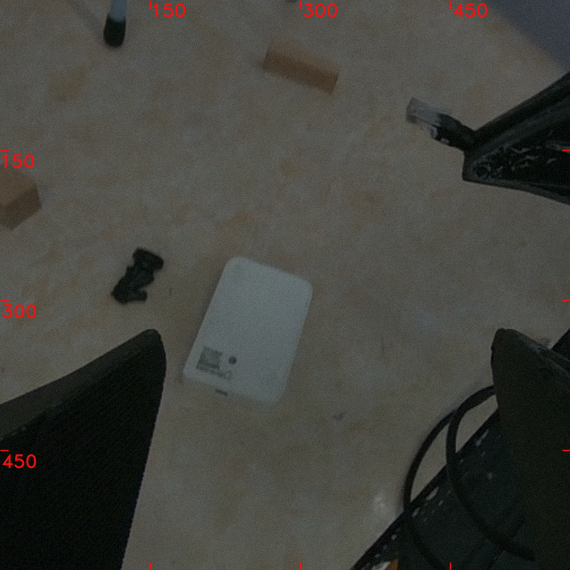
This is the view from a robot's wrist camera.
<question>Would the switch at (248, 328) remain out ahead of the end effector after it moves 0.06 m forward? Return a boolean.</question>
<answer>True</answer>
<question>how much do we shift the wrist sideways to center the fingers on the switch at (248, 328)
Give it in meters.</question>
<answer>Left by 0.058 m</answer>
